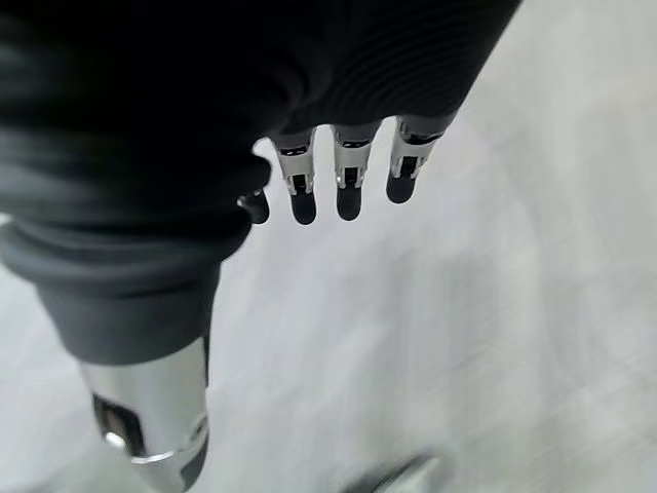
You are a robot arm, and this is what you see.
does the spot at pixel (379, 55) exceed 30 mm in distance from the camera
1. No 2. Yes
2.
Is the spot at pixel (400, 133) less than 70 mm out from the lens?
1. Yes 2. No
2.
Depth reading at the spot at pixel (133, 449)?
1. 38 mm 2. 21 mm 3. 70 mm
3.
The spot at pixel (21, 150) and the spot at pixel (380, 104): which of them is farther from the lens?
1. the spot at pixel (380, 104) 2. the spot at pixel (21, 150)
1.
